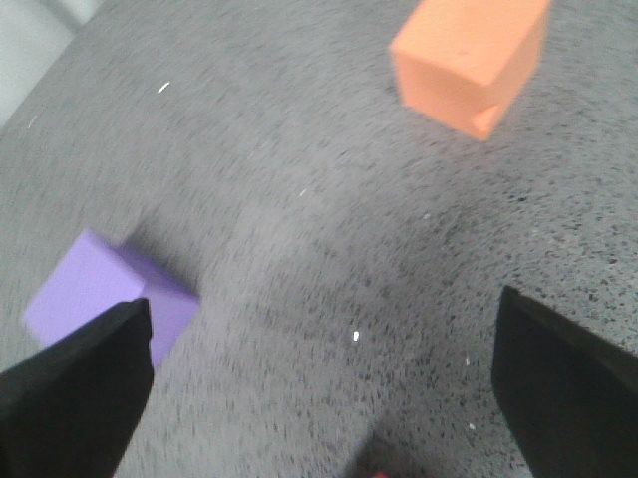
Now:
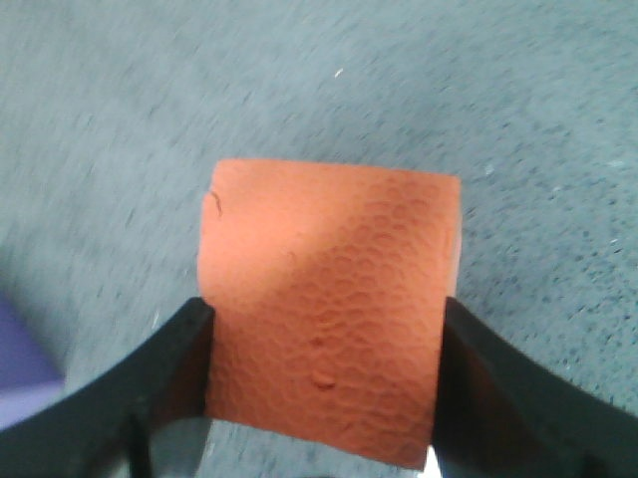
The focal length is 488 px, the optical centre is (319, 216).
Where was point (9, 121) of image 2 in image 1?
[129, 156]
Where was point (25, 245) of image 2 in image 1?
[157, 225]
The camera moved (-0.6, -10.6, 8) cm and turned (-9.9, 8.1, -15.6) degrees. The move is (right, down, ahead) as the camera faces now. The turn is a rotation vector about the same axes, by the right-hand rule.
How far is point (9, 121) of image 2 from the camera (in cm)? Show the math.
Match in image 1: (129, 156)
Lens distortion: small
Without the rotation = (129, 156) rotated by (9.9, -8.1, 15.6) degrees = (72, -5)
Disparity in y = -5 − 121 = -126 px
Pixels from centre = -5 − 216 = -221 px
Depth = (focal length × move down − pixels from centre × move ahead) / disparity = (488 × (-10.6) − (-221) × 8) / (-126) = (-5172.8 − (-1768)) / (-126) = -3404.8 / (-126) = 27.0 cm
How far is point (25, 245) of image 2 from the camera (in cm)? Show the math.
Match in image 1: (157, 225)
Lens distortion: small
Without the rotation = (157, 225) rotated by (9.9, -8.1, 15.6) degrees = (88, 81)
Disparity in y = 81 − 245 = -164 px
Pixels from centre = 81 − 216 = -135 px
Depth = (focal length × move down − pixels from centre × move ahead) / disparity = (488 × (-10.6) − (-135) × 8) / (-164) = (-5172.8 − (-1080)) / (-164) = -4092.8 / (-164) = 25.0 cm
